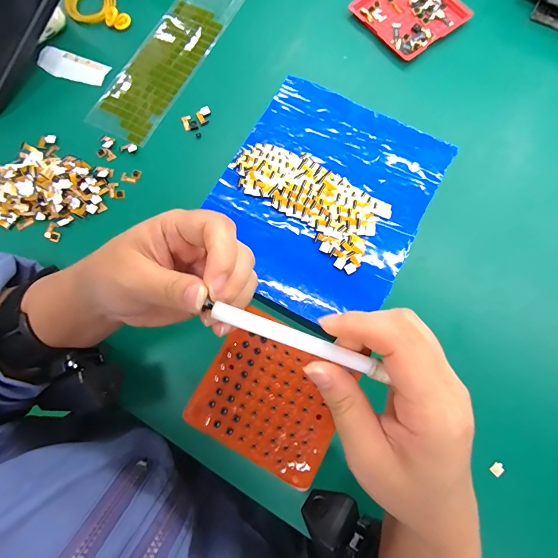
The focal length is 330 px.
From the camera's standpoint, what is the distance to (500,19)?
0.37 meters

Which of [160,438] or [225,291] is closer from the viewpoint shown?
[225,291]

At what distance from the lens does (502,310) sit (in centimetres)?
29.6

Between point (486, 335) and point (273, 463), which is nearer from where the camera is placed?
point (273, 463)

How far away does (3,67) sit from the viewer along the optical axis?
13.45 inches

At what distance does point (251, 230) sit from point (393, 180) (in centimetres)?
14.9

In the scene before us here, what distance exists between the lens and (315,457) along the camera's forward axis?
0.21m

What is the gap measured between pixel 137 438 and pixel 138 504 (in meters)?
0.05

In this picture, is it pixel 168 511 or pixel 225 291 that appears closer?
pixel 225 291

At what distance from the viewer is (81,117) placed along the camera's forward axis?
35.4cm

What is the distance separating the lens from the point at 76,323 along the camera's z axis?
218mm

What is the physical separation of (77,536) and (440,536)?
19.3 cm

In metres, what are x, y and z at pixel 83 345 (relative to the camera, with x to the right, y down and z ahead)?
(-0.142, 0.048, 0.242)

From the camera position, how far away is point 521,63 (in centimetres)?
35.6

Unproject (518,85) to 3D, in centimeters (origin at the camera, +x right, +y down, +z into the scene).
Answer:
(25.2, -20.4, 35.1)

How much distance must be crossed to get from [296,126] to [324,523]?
1.128 ft

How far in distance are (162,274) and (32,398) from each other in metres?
0.17

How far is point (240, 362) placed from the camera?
0.22 meters

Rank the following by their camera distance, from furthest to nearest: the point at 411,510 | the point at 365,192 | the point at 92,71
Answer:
the point at 92,71
the point at 365,192
the point at 411,510

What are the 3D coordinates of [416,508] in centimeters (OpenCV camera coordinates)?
(6.3, 10.5, 15.2)

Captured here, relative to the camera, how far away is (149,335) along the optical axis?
0.959ft

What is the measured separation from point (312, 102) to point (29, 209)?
0.998ft

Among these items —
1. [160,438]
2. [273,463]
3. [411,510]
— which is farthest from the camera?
[160,438]
